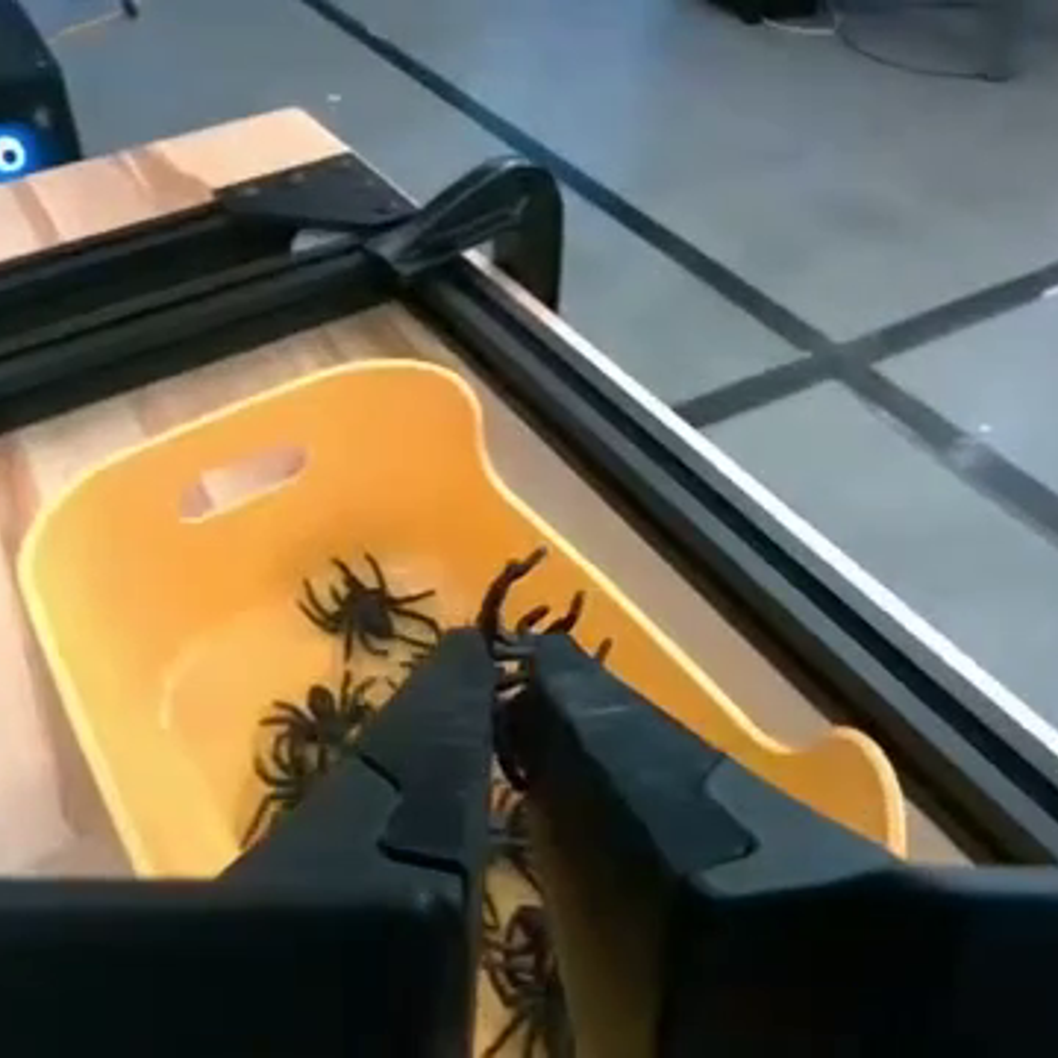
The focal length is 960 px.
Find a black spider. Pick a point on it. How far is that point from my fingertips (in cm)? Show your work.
Where the fingertips would meet: pixel (522, 684), depth ≈ 10.9 cm
Black spider: pixel (365, 615), depth ≈ 23.5 cm
Ahead = object depth − fingertip depth = 23.5 − 10.9 = 12.6 cm
Right of the fingertips ≈ -2.6 cm
Down from the fingertips ≈ 0.5 cm
Total distance = √(ahead² + right² + down²) = √(12.6² + (-2.6)² + 0.5²) = 12.9 cm
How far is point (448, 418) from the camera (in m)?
0.223
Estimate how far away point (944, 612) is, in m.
1.294
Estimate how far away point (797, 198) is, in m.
2.159
